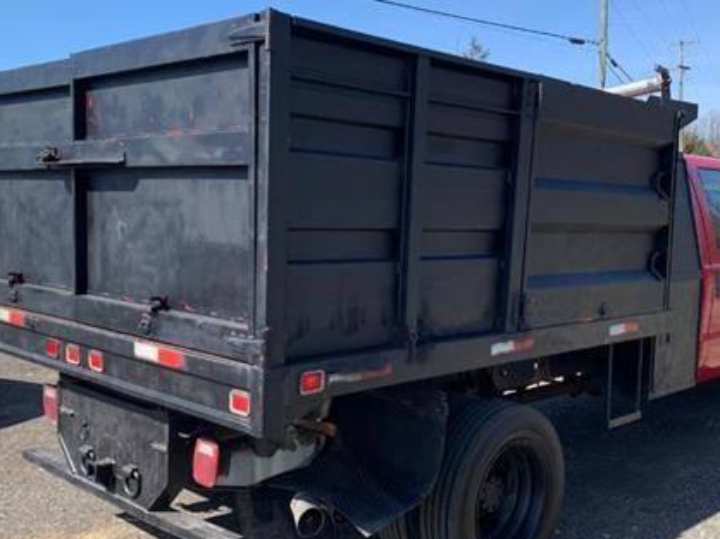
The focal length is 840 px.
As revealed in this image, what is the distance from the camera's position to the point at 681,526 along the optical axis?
4.76 m

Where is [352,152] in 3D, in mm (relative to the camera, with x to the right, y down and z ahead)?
(-29, -448, 3226)

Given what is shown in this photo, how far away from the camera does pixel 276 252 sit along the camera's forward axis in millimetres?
2933

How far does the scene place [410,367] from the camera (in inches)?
135

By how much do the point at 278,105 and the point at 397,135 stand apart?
2.12ft

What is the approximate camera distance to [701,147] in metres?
40.1

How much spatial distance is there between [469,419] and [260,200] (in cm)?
155

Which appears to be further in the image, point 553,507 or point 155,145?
point 553,507

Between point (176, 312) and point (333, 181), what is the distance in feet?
2.81

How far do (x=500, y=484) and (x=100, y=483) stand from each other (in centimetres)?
196

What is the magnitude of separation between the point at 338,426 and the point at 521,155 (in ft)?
4.94

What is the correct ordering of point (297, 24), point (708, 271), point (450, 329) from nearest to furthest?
point (297, 24)
point (450, 329)
point (708, 271)

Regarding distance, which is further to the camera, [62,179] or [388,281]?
[62,179]

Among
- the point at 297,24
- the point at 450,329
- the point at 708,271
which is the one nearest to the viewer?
the point at 297,24

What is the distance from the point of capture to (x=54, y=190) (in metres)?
4.05

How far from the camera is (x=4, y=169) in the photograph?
14.3 feet

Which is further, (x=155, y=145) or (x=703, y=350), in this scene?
(x=703, y=350)

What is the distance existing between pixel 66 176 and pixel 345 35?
1.62 m

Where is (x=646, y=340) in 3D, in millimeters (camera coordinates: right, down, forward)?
(1741, 428, 5019)

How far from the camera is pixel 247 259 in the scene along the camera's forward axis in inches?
120

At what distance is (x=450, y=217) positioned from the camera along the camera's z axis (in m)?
3.59

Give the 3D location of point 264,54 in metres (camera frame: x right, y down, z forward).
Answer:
(-0.32, -0.73, 2.89)

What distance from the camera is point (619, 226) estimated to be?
464 centimetres
